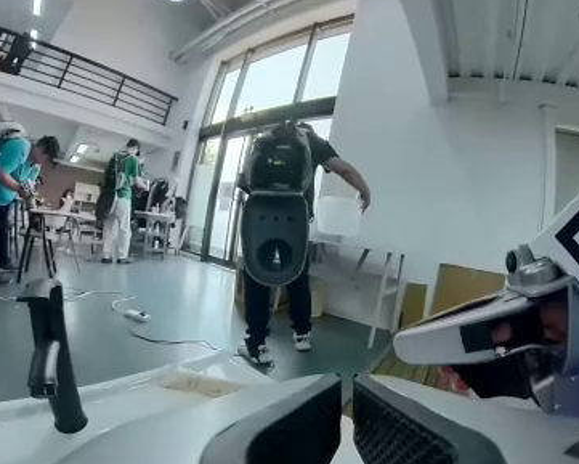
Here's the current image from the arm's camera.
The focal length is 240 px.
depth diff the spot at pixel (x=231, y=100) - the spot at pixel (x=321, y=84) = 3.8 ft.
distance from the spot at pixel (x=177, y=126) to the spot at pixel (x=321, y=84) = 11.3 ft.
the spot at pixel (x=334, y=260) camera range = 7.5 ft.
depth reading for the spot at pixel (x=177, y=126) = 16.9 ft.
